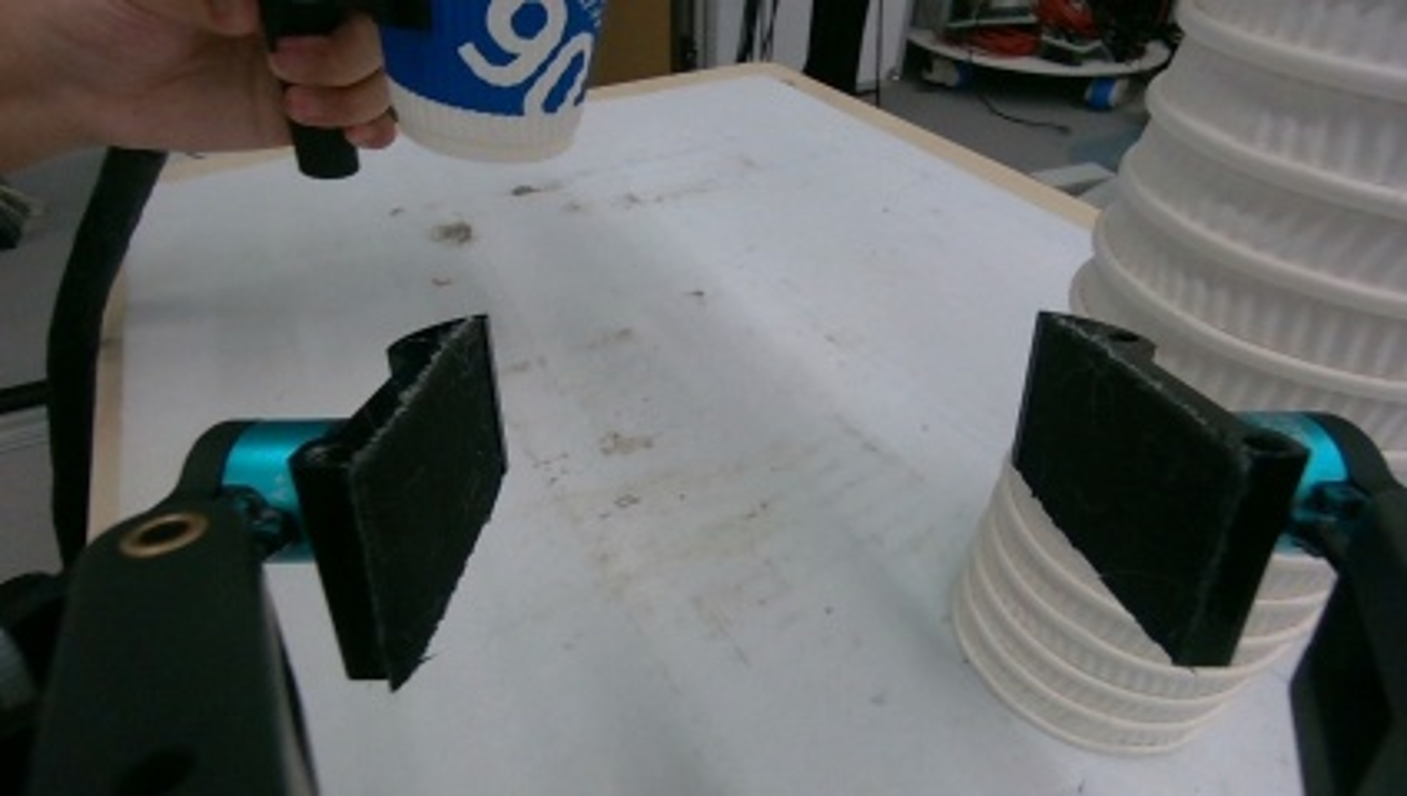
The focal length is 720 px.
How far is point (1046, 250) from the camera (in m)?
0.424
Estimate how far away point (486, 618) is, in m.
0.230
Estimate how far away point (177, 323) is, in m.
0.353
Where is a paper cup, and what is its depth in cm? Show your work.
Position in the image: (489, 74)
Edge pixels: (393, 81), (585, 81)
Apparent size = 585 - 393 = 192 px
True size ≈ 5.5 cm
Distance from the camera = focal length × true size / apparent size = 720 × 5.5 / 192 = 20.6 cm
